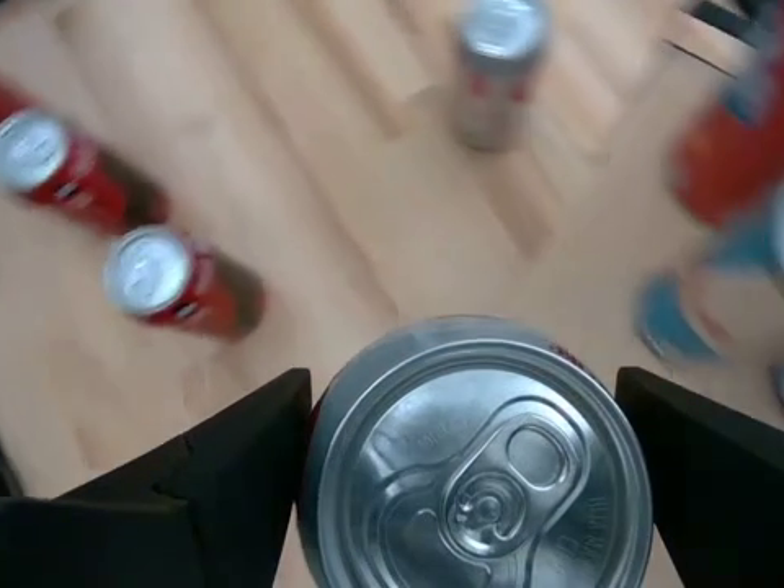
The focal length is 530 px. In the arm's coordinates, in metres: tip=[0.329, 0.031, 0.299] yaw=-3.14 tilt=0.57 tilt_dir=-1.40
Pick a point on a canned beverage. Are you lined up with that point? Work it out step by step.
Canned beverage: at (474, 458)
Where the gripper would land: (470, 387)
Error right in the image ≈ 0.001 m
Error up in the image ≈ -0.011 m
Image right, in the arm's axes = (cos(yaw), sin(yaw)) = (cos(-3.14), sin(-3.14)) = (-1.000, -0.002)
Image up, in the arm's axes = (-sin(yaw), cos(yaw)) = (0.002, -1.000)
Move = error right × image right + error up × image up = 0.001 × (-1.000, -0.002) + (-0.011) × (0.002, -1.000) = (-0.001, 0.011) m
New position = tip + move = (0.329, 0.031) + (-0.001, 0.011) = (0.328, 0.042) m
Length of the move = √((-0.001)² + 0.011²) = 0.011 m
Lined up (within 0.02 m)? 0.011 < 0.02, so yes
